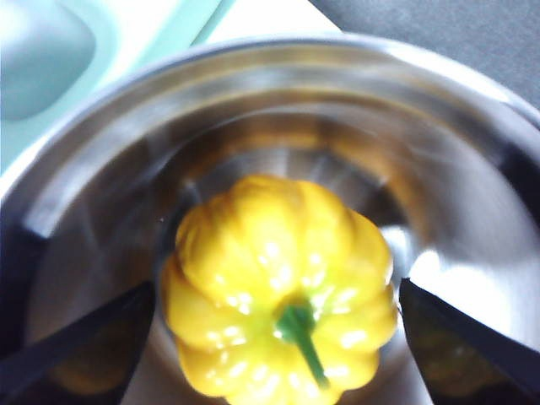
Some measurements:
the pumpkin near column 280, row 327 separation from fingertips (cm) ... 2
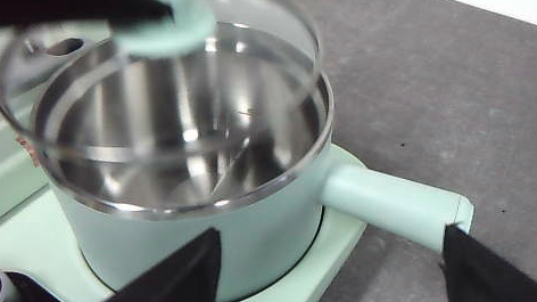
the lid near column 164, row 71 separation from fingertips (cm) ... 21
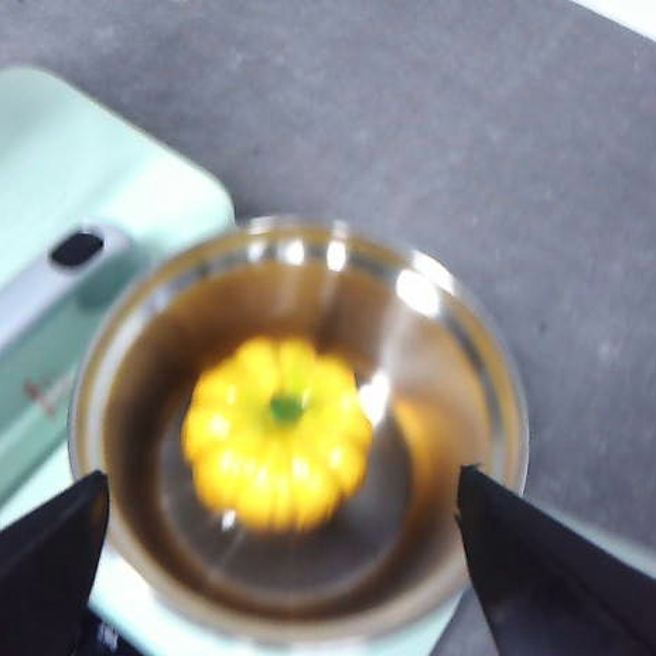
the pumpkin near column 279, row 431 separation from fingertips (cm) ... 13
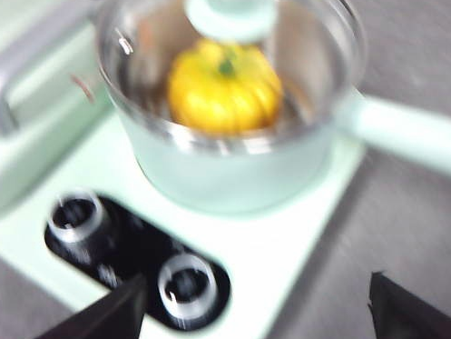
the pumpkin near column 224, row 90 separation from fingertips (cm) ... 18
